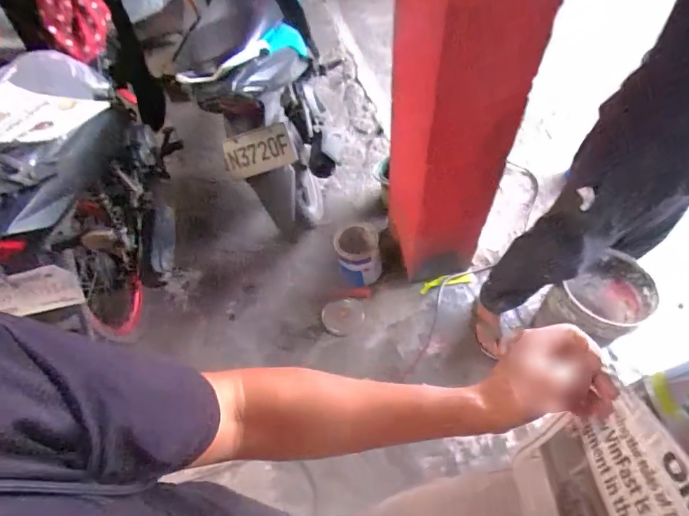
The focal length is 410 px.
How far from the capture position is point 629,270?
127.1 cm

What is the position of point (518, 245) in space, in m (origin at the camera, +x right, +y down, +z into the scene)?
(0.516, -0.036, 1.187)

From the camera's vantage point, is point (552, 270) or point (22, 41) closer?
point (552, 270)

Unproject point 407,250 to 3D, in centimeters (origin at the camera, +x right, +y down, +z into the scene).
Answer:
(26.4, -3.0, 168.7)

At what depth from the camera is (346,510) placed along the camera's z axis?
1194mm

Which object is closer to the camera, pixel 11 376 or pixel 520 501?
pixel 11 376

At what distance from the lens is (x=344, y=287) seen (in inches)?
61.50

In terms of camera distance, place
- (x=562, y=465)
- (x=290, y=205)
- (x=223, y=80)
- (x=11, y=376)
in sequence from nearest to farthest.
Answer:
(x=11, y=376) → (x=562, y=465) → (x=223, y=80) → (x=290, y=205)

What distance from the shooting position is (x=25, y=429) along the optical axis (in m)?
0.202

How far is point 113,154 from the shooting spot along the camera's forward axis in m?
1.356

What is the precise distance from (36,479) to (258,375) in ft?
0.693

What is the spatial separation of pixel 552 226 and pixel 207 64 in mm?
1049

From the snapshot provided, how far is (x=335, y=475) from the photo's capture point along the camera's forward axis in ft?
4.100

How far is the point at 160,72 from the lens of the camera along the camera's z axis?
86.07 inches

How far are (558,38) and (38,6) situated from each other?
1.810 meters

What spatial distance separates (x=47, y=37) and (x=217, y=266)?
93.8 centimetres

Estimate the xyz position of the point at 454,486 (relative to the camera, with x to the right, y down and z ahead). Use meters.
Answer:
(0.165, 0.343, 0.603)

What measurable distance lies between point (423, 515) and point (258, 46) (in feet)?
3.978

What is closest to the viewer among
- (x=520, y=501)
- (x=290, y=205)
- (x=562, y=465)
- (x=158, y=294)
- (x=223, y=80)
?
(x=562, y=465)

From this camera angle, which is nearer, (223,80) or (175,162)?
(223,80)

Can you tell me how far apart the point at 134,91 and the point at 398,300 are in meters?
1.326

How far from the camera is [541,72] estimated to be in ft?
5.622

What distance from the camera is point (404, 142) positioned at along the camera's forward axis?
147.2 centimetres
